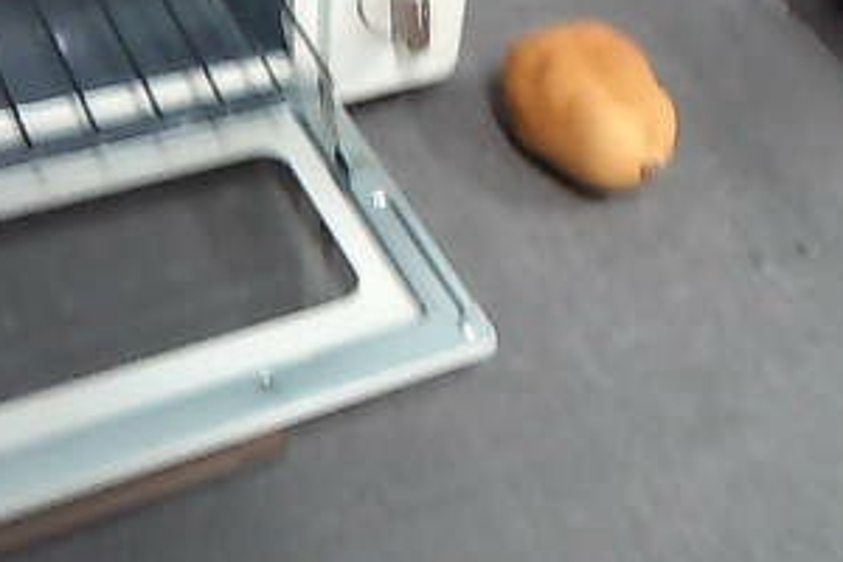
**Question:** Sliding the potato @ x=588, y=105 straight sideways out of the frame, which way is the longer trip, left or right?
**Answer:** left

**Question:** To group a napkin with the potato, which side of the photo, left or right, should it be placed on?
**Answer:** right

